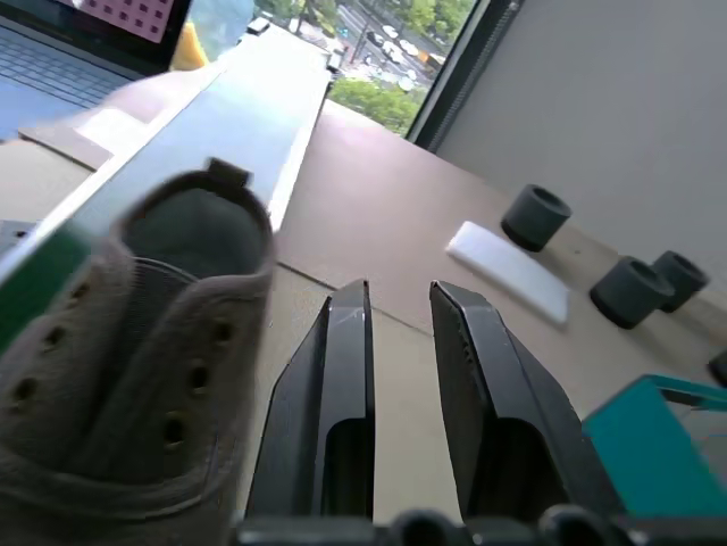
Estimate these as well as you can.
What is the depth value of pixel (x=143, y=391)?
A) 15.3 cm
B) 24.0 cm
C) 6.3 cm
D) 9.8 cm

D

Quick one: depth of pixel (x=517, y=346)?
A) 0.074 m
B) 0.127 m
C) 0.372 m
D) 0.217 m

A

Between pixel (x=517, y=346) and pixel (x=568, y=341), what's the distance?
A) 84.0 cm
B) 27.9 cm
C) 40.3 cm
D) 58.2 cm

C

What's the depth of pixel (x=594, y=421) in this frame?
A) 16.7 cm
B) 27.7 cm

B

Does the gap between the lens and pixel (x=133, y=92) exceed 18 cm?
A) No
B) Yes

B

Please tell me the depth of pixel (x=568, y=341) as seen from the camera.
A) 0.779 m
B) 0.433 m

B

